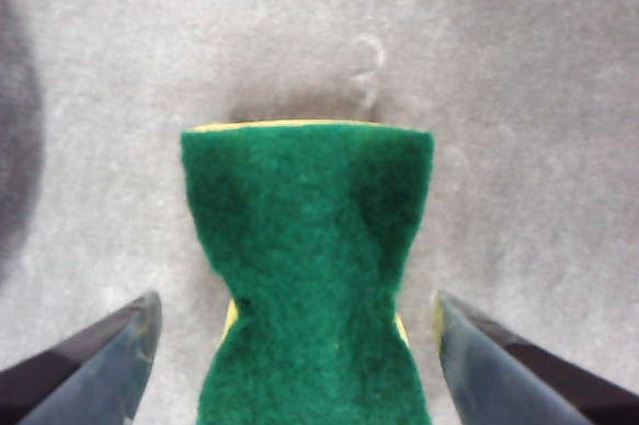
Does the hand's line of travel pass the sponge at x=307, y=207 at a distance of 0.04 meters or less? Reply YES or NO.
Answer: YES
